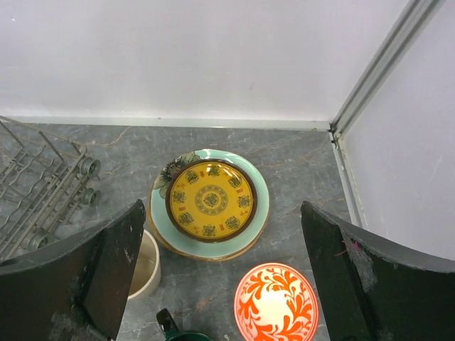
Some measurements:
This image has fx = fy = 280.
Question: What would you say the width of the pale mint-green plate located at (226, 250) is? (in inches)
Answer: 7.7 inches

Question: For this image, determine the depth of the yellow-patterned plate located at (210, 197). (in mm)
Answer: 475 millimeters

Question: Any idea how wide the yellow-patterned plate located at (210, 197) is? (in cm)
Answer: 15.0 centimeters

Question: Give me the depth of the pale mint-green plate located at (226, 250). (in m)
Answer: 0.423 meters

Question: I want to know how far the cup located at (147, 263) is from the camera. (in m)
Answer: 0.437 meters

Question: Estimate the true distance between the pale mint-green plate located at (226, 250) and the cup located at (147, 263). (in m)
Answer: 0.128 meters

